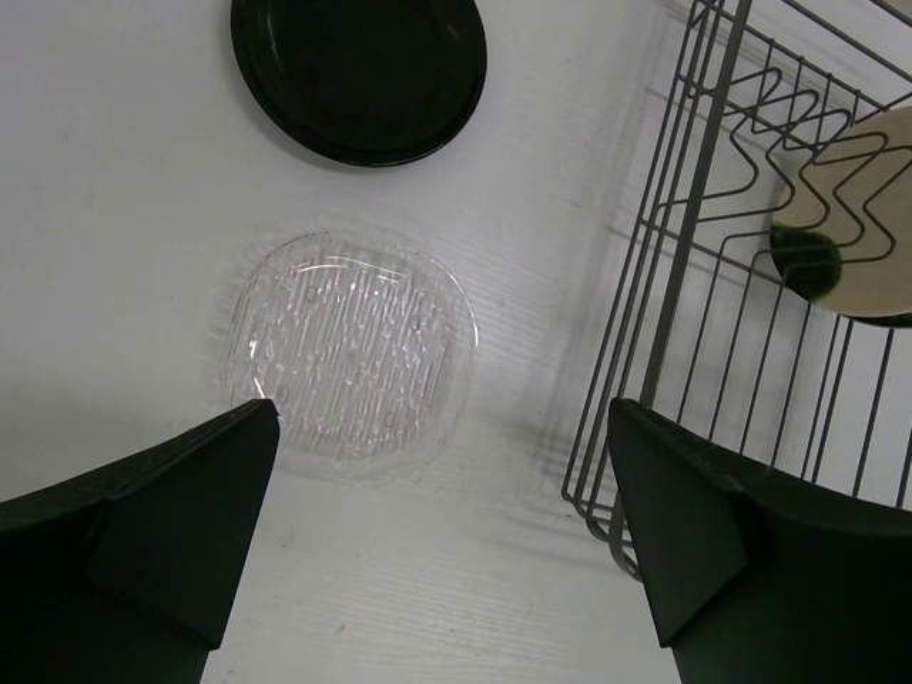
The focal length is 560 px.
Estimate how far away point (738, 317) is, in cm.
41.5
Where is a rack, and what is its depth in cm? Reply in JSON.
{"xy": [795, 385], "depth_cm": 43.6}
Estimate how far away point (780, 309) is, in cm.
43.1
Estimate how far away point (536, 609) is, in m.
0.376
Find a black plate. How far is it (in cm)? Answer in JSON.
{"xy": [372, 81], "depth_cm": 33.4}
